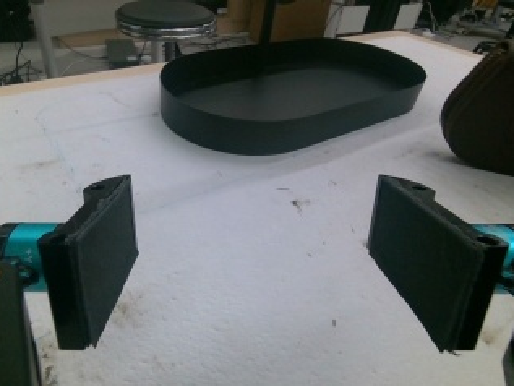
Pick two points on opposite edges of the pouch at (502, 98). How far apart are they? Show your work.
Actual size ≈ 9.9 cm
Opposite edges: (502, 42), (502, 172)
Size in pixels = 172 − 42 = 130 px
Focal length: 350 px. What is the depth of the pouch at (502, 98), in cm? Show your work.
Distance = focal length × actual size / size in pixels = 350 × 9.9 / 130 = 26.7 cm
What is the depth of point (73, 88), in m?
0.350
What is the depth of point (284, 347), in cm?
15.8
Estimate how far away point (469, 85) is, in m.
0.260
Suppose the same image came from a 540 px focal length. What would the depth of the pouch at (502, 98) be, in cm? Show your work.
Distance = focal length × actual size / size in pixels = 540 × 9.9 / 130 = 41.1 cm
